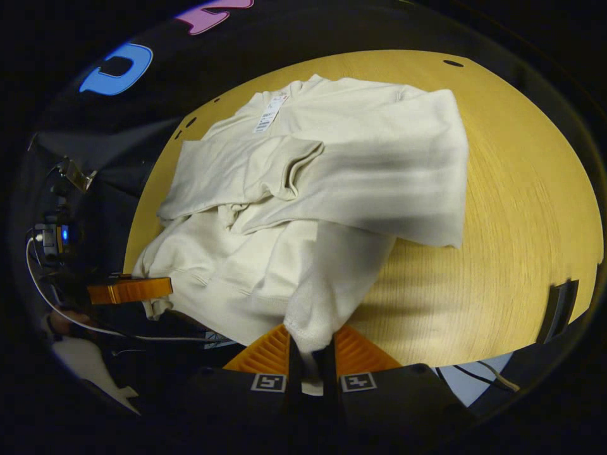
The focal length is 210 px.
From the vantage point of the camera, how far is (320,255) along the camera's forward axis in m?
0.162

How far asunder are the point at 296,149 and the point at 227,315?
0.239 m

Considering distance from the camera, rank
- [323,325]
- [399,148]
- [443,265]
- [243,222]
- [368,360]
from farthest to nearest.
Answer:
1. [243,222]
2. [399,148]
3. [443,265]
4. [323,325]
5. [368,360]

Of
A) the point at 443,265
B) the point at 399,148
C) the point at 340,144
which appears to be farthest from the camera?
the point at 340,144

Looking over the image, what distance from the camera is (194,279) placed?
24.6 cm

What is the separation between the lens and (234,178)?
0.818 feet

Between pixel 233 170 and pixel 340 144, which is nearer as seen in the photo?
pixel 340 144

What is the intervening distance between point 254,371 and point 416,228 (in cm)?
15.9

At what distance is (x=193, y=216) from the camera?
0.944ft

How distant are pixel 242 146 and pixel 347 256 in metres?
0.281

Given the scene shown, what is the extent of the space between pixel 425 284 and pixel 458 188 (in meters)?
0.099

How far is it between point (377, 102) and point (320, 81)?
15.6 centimetres

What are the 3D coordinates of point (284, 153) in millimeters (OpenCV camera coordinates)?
(-23, -103, 231)

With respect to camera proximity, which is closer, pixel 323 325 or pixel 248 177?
pixel 323 325

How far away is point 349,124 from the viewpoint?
0.731 ft

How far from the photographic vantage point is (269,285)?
18.8 cm

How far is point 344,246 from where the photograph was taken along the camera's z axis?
162 millimetres

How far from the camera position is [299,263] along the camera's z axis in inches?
7.20

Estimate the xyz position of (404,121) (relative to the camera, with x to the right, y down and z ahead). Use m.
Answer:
(0.117, -0.142, 0.184)

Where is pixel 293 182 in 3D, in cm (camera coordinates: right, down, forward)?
(-1.1, -5.8, 22.6)

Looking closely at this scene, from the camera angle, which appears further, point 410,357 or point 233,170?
point 233,170

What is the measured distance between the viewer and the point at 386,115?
199 mm

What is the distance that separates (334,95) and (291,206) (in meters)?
0.252
